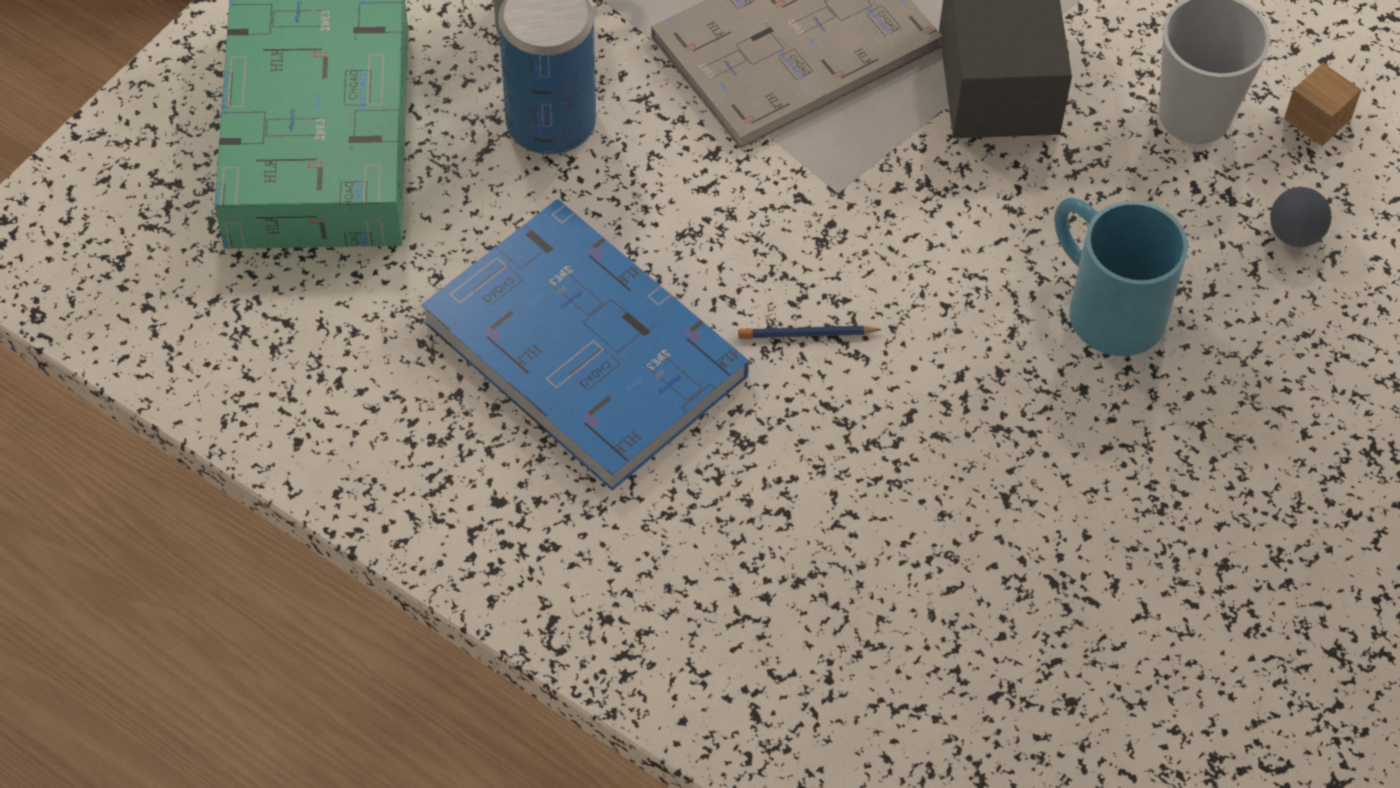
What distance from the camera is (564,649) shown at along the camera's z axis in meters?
1.836

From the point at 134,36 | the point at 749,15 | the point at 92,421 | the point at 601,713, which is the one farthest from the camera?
the point at 134,36

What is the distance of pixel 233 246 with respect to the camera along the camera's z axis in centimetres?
199.6

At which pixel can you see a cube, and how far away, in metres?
[1322, 104], 2.038 metres

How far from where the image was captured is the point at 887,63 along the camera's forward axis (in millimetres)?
2079

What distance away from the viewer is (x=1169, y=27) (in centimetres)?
201.3

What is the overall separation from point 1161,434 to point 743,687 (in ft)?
1.132

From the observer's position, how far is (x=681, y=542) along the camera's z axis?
1.880 meters

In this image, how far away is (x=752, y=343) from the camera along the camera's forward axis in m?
1.964

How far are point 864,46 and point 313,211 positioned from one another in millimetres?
428

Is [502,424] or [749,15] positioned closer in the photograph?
[502,424]

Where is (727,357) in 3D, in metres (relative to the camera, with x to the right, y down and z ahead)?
(0.019, -0.025, 1.932)

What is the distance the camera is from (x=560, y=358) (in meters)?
1.929

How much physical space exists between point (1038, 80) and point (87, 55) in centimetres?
153.8

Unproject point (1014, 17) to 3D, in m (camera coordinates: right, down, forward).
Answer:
(0.225, -0.270, 2.032)

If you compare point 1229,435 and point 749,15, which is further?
point 749,15

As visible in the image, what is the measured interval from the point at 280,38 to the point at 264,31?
0.013m

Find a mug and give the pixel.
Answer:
(1128,253)

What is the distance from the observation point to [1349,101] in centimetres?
204.2
